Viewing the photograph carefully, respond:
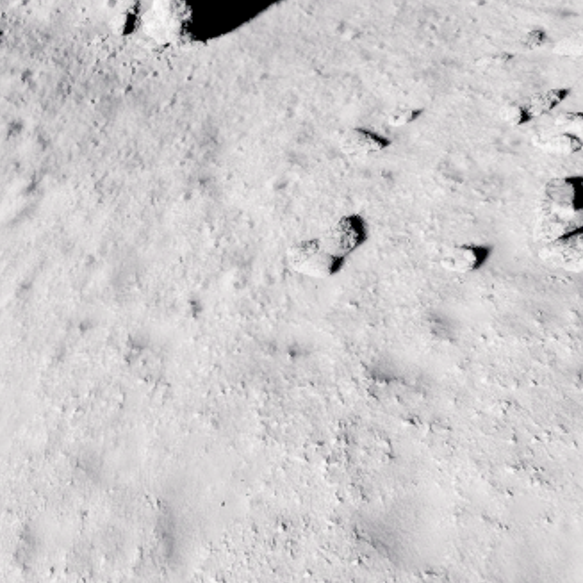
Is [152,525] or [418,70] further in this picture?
[418,70]

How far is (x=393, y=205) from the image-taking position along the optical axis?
9806mm

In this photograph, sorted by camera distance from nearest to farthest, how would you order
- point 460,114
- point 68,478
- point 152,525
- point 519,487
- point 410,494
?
point 519,487, point 410,494, point 152,525, point 68,478, point 460,114

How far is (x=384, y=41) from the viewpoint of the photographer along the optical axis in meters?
14.6

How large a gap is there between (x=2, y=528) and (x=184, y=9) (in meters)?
14.4

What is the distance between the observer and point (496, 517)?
5.49 meters

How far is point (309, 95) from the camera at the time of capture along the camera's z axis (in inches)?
542

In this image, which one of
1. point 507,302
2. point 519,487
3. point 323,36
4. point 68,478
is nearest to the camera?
point 519,487

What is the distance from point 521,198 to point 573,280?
6.50 feet

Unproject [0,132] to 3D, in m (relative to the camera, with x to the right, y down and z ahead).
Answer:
(-7.99, -4.36, 17.24)

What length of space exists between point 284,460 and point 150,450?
1.99 m

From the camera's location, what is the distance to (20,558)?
7.26m

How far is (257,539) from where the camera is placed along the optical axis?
632 cm

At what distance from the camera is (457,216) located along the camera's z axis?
8.99 metres

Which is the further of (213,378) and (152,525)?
(213,378)

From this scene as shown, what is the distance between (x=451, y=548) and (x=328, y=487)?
5.16 ft

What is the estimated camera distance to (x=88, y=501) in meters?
7.54

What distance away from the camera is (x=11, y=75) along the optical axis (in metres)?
19.6

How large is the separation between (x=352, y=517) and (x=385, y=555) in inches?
22.7

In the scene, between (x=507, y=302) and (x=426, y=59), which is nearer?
(x=507, y=302)

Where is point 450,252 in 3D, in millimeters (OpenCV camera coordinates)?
(2391, -560, 8303)

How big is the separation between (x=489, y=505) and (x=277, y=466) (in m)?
2.57

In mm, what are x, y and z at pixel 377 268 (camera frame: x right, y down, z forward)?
(1385, -336, 8858)
